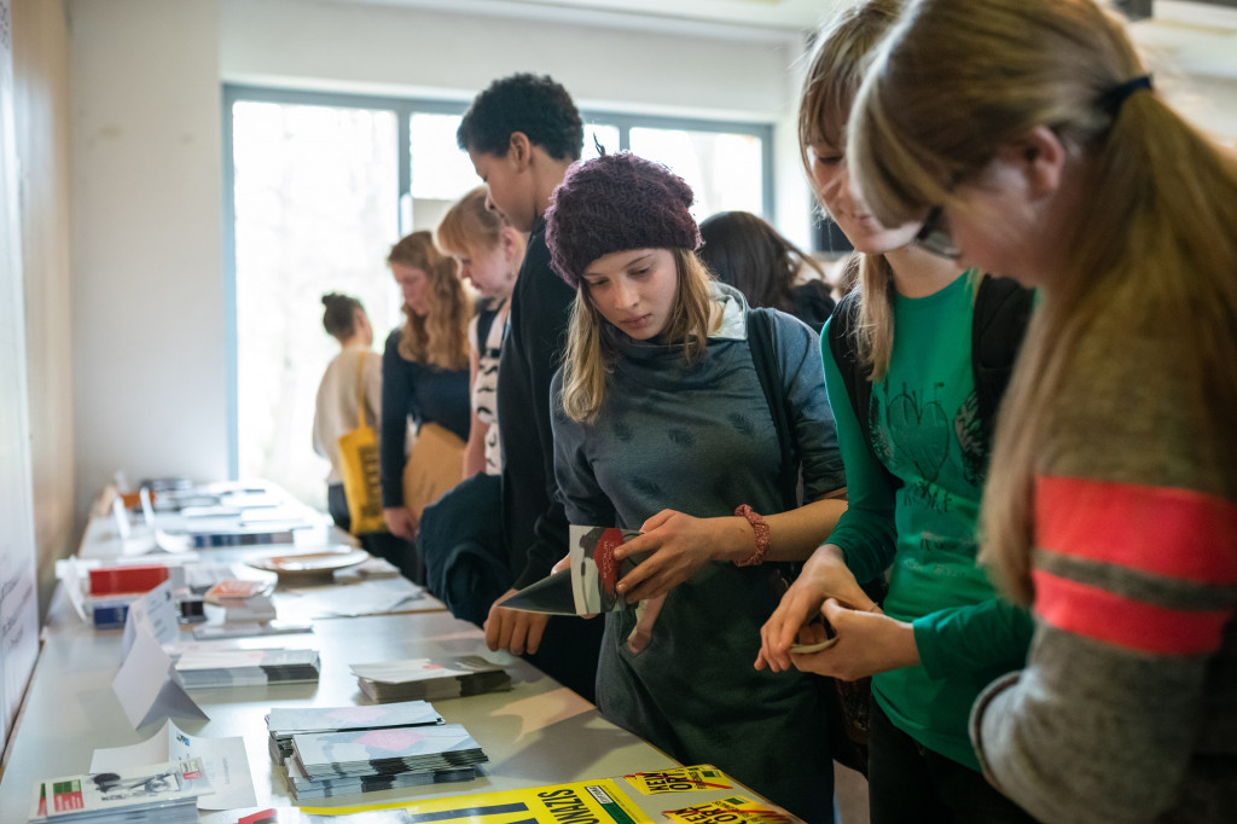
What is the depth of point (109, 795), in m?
1.140
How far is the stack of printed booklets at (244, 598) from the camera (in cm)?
208.0
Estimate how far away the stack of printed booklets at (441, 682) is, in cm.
157.3
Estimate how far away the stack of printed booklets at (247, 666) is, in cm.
166.5
